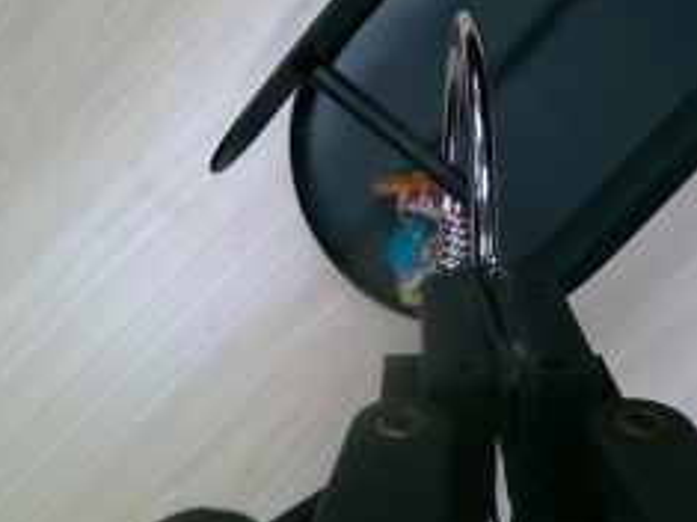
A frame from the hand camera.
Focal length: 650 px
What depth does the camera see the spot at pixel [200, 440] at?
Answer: About 32.0 centimetres
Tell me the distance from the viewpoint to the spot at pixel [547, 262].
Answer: About 29.9 centimetres
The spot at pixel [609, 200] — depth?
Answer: About 29.3 centimetres
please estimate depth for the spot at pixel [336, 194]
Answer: About 29.9 centimetres
